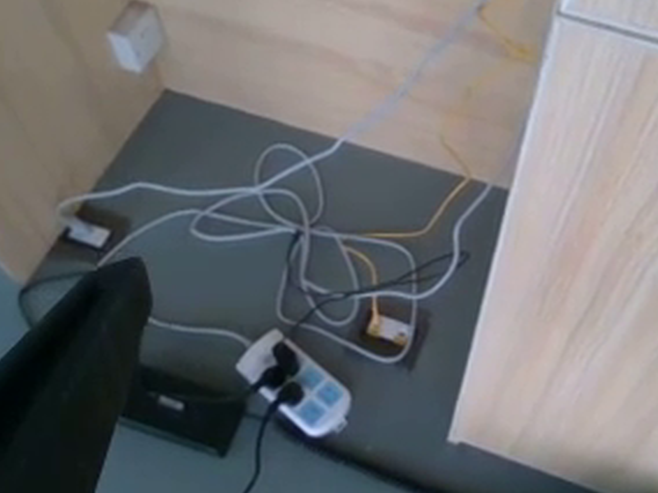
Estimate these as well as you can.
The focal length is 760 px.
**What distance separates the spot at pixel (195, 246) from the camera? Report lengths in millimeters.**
1179 millimeters.

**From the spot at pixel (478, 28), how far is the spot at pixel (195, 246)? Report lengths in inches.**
20.2 inches.

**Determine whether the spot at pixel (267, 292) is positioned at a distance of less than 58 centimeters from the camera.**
No.

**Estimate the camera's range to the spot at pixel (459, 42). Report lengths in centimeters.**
102.1 centimeters.

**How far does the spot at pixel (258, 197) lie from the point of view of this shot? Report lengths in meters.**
1.214 meters.

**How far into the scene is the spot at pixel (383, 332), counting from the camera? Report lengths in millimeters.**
1087 millimeters.

